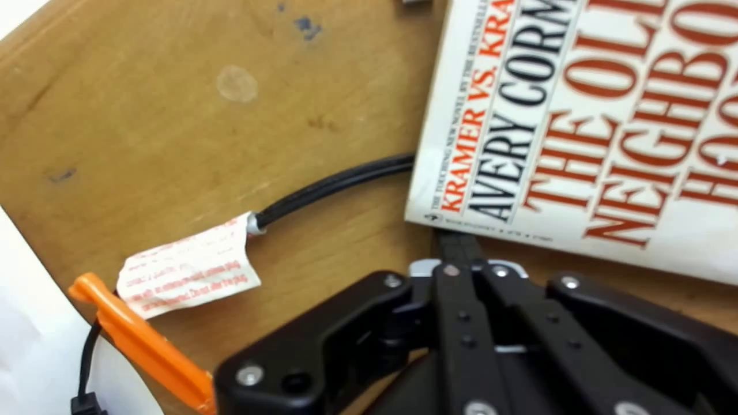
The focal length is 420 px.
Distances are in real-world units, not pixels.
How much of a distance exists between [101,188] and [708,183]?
0.780 feet

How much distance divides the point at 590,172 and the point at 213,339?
0.183m

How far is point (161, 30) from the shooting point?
16.7 cm

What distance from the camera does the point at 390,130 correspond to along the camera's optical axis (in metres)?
0.169

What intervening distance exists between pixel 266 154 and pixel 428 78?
0.239 ft

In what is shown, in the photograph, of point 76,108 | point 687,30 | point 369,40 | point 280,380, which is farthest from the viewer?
point 76,108

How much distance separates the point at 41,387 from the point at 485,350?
0.242m

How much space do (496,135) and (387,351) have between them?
3.04 inches

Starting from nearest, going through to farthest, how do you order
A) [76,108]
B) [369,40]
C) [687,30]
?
[687,30] → [369,40] → [76,108]

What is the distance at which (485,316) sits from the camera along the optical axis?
0.322ft

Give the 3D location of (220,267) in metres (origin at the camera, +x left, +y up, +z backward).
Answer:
(0.059, -0.023, -0.166)

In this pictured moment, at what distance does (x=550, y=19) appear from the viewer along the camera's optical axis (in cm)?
12.6

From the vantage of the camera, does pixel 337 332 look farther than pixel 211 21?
No

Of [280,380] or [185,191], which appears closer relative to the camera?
[280,380]

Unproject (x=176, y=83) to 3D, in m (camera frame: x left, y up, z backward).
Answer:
(0.080, 0.051, -0.173)

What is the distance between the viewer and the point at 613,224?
0.484 feet

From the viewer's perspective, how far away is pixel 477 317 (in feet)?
0.321

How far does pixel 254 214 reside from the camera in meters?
0.179

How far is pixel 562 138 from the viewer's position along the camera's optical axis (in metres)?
0.138

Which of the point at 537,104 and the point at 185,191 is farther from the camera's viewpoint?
the point at 185,191

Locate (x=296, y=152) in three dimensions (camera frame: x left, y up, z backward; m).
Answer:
(0.031, 0.024, -0.176)

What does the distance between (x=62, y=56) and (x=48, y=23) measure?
0.013 metres

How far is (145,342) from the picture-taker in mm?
177
